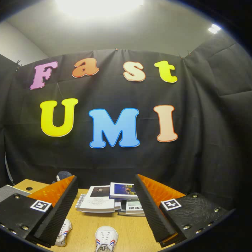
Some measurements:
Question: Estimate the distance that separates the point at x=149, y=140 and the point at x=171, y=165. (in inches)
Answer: Roughly 13 inches.

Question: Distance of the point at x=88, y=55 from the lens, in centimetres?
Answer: That's 87 centimetres.

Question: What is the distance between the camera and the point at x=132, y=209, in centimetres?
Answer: Somewhere near 47 centimetres.

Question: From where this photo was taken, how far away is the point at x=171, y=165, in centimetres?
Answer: Somewhere near 88 centimetres.

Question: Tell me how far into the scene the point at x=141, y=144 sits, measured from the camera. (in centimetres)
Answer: It's roughly 85 centimetres from the lens.

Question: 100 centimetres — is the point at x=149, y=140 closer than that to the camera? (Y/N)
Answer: Y

